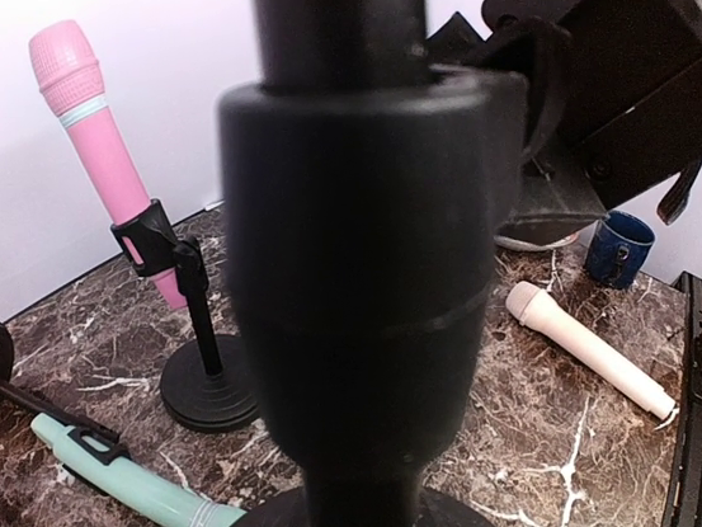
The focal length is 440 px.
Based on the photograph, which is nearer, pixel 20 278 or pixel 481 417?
pixel 481 417

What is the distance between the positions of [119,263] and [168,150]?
17.9 centimetres

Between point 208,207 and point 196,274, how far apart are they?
0.417 metres

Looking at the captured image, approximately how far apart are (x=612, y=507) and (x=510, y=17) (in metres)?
0.391

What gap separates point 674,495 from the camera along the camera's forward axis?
296 millimetres

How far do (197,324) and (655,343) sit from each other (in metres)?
0.540

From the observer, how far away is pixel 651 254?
2.107 feet

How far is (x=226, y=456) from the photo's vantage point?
33.5 centimetres

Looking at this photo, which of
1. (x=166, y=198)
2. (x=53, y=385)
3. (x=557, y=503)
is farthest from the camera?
(x=166, y=198)

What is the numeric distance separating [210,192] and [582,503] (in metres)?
0.665

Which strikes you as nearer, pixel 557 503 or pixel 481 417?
pixel 557 503

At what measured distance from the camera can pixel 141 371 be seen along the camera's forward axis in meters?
0.398

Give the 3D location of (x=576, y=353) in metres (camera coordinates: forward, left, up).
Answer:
(0.429, -0.249, -0.098)

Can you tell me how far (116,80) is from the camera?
18.44 inches

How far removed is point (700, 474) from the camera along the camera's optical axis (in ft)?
1.013

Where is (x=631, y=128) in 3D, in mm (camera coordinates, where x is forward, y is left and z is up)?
(93, -72, 35)

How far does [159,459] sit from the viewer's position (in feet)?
1.062

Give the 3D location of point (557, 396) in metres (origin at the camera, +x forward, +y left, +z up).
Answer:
(0.401, -0.214, -0.137)

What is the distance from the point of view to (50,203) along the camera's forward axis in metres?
0.456

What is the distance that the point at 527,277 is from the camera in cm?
56.5

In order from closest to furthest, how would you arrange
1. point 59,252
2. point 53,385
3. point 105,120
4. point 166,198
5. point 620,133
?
point 620,133 < point 105,120 < point 53,385 < point 59,252 < point 166,198

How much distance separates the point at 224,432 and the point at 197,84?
48.2 cm

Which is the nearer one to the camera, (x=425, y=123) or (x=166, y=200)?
(x=425, y=123)
